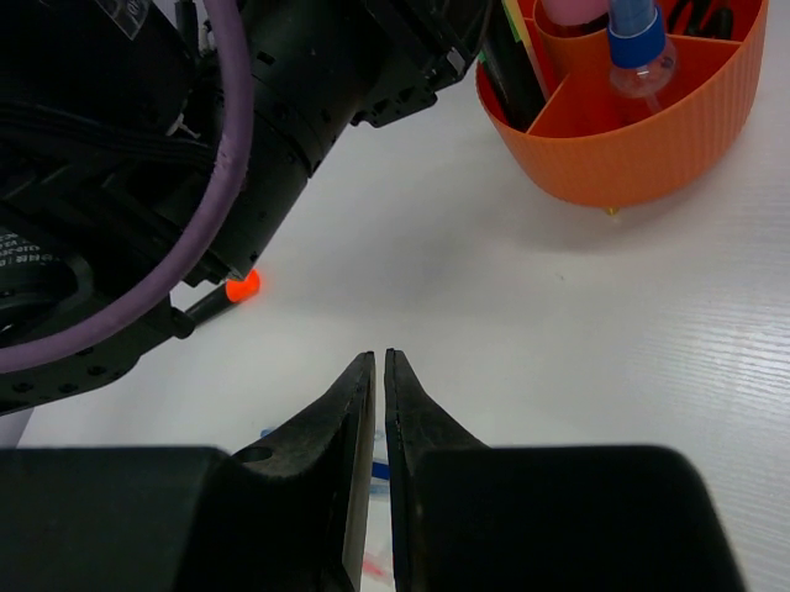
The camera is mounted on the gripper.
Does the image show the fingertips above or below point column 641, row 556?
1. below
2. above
2. above
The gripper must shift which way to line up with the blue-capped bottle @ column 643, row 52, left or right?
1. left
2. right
2. right
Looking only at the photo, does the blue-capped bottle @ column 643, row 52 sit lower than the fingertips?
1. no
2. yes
1. no
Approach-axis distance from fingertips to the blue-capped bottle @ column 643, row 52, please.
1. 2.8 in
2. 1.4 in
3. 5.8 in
3. 5.8 in
